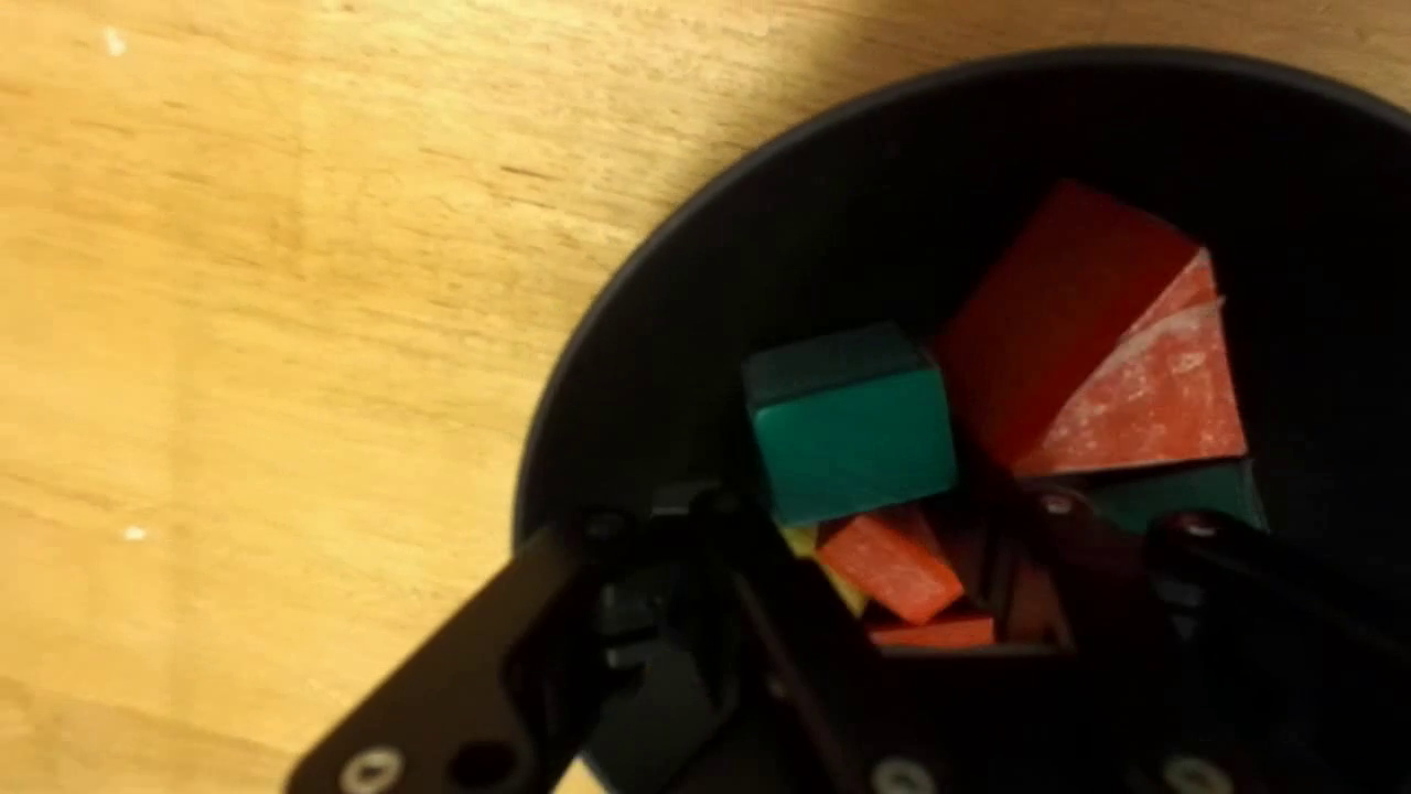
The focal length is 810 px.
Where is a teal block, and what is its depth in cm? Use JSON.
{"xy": [854, 431], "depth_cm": 14.3}
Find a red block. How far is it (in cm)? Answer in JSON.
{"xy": [1091, 344], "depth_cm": 13.5}
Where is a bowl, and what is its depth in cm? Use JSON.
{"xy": [816, 256], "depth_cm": 16.6}
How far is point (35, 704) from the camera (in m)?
0.254
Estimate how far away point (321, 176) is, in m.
0.183
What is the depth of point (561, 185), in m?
0.179
